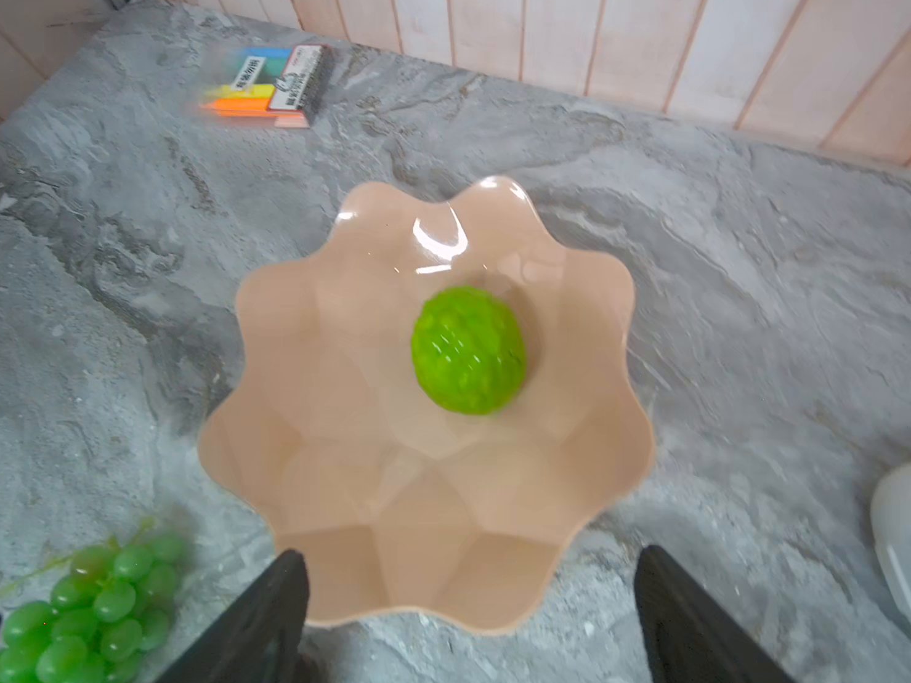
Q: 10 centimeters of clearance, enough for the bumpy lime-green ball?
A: yes
